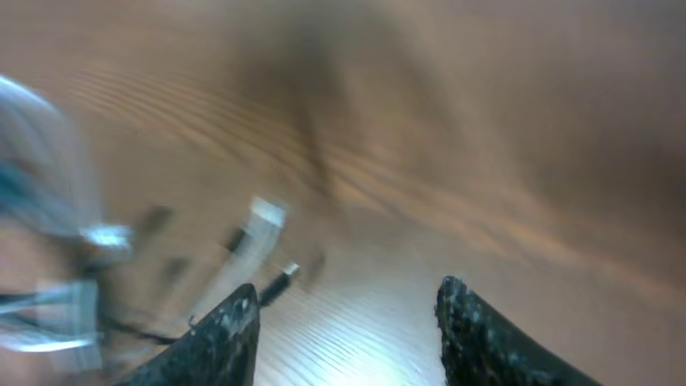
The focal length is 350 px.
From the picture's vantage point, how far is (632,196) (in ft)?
0.756

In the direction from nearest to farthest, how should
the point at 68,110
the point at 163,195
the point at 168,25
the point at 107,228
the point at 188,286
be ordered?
the point at 188,286 → the point at 163,195 → the point at 107,228 → the point at 168,25 → the point at 68,110

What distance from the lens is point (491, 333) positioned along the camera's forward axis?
6.9 cm

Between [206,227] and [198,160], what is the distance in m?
0.082

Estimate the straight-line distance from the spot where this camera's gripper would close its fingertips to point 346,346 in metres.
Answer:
0.208

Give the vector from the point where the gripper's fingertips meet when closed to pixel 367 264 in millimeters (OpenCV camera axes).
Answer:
(23, 26, 197)

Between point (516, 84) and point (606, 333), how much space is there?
0.189 metres

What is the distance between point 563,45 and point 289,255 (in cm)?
28.7

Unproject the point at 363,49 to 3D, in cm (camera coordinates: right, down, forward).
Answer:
(2.4, -14.0, 34.4)

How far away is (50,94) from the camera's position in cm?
57.2

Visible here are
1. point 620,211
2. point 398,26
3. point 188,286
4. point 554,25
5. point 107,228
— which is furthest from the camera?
point 107,228

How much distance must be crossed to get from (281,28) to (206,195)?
0.208 meters

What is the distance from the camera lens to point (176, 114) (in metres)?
0.434

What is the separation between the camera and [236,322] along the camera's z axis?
77 millimetres

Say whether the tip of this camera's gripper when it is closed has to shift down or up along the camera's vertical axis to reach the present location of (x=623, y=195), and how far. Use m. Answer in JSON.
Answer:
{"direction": "up", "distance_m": 0.032}

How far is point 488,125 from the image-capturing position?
27.9 centimetres

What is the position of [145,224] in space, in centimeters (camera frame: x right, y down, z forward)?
(-23.0, 3.9, 40.9)

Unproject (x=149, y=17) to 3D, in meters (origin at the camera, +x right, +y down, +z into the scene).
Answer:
(-0.282, -0.257, 0.511)

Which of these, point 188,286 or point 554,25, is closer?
point 554,25

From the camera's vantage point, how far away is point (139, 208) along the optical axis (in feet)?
1.376

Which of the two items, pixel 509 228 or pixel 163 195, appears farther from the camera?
pixel 163 195

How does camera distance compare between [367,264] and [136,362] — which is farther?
[136,362]

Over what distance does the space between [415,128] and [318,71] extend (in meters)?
0.125

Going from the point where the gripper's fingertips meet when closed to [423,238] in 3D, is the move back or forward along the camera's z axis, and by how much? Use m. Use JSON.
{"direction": "forward", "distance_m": 0.183}

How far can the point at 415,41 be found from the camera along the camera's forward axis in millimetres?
324

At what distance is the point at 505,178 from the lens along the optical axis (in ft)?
0.868

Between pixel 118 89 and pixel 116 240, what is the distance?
226 mm
